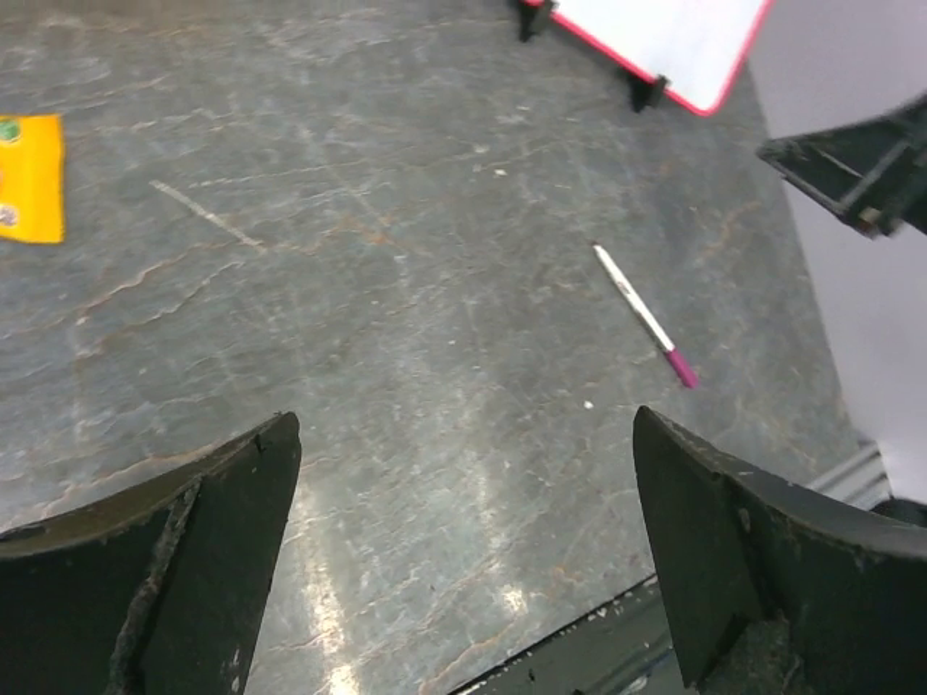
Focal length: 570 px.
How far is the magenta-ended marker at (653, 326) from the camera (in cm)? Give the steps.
Real size: about 16.8 cm
Opposite edges: (596, 244), (694, 386)
Apparent size = sqrt((694 - 596)^2 + (386 - 244)^2) = 173 px
Depth = focal length * real size / apparent size = 570 * 16.8 / 173 = 55.4 cm
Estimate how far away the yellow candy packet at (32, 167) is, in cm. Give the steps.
Real size: about 6.4 cm
Opposite edges: (32, 116), (32, 242)
Apparent size = 242 - 116 = 126 px
Depth = focal length * real size / apparent size = 570 * 6.4 / 126 = 29.0 cm
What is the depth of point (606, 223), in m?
0.527
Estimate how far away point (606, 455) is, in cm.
46.9
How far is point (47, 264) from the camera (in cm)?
27.8
